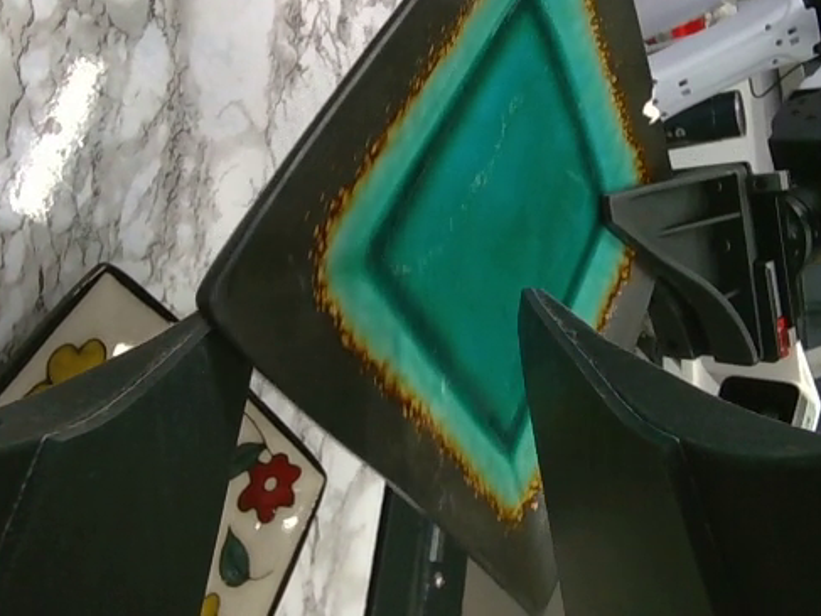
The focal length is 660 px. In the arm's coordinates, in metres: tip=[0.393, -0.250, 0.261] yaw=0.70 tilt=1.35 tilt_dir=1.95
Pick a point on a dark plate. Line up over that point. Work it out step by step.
Dark plate: at (440, 189)
Spot straight below the gripper: (361, 305)
Offset right in the picture ≈ 0.027 m
Offset up in the picture ≈ 0.036 m
Picture right, in the arm's axes = (cos(yaw), sin(yaw)) = (cos(0.70), sin(0.70)) = (0.765, 0.644)
Picture up, in the arm's axes = (-sin(yaw), cos(yaw)) = (-0.644, 0.765)
Move = offset right * picture right + offset up * picture up = 0.027 * (0.765, 0.644) + 0.036 * (-0.644, 0.765) = (-0.003, 0.045) m
Goal = tip + move = (0.393, -0.250) + (-0.003, 0.045) = (0.390, -0.205) m
Length of the move = sqrt((-0.003)^2 + 0.045^2) = 0.045 m
Lined up already (within 0.02 m)? 0.045 >= 0.02, so no
